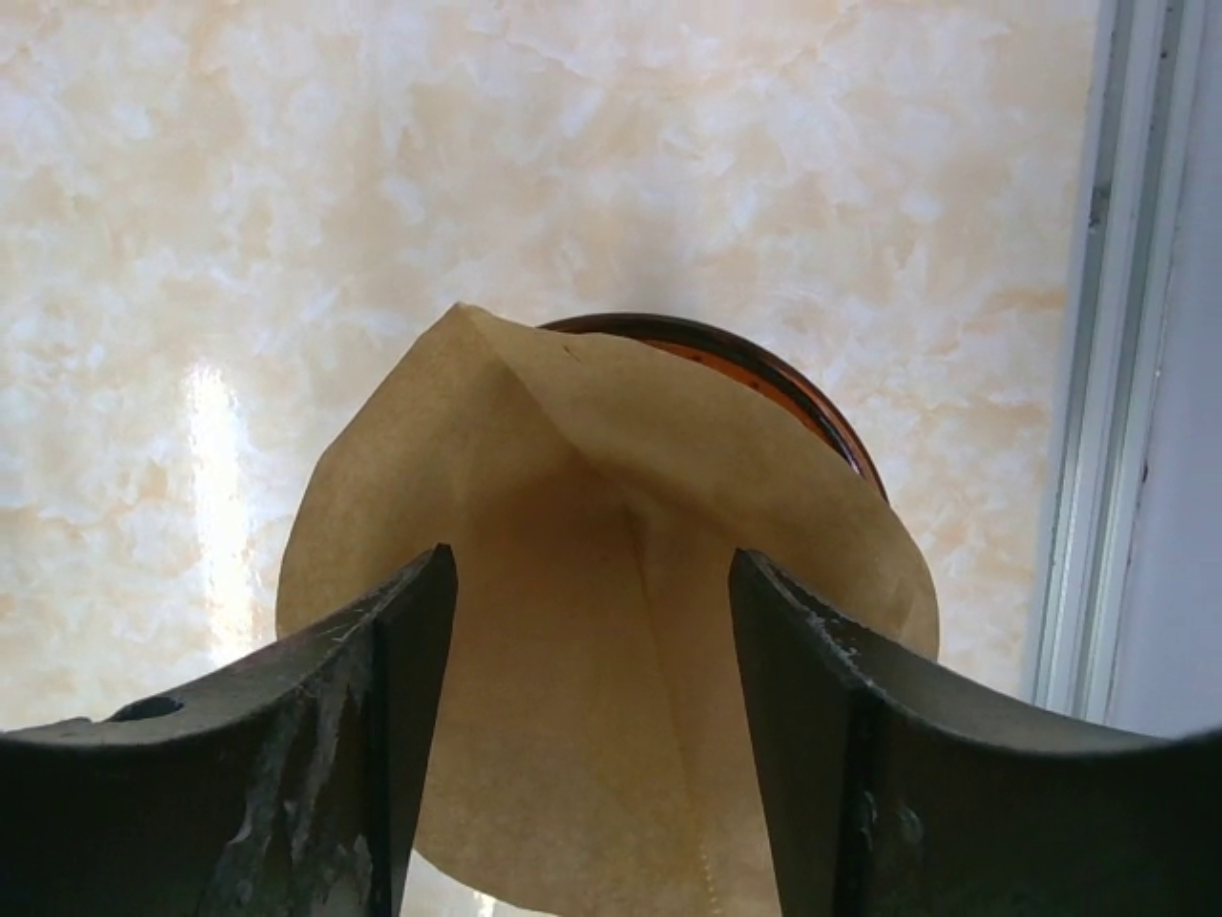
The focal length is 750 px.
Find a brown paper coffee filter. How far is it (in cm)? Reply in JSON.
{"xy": [575, 810], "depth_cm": 14.4}
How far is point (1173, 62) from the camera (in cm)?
31.9
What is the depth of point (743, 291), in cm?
33.6
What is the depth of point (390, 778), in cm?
10.4
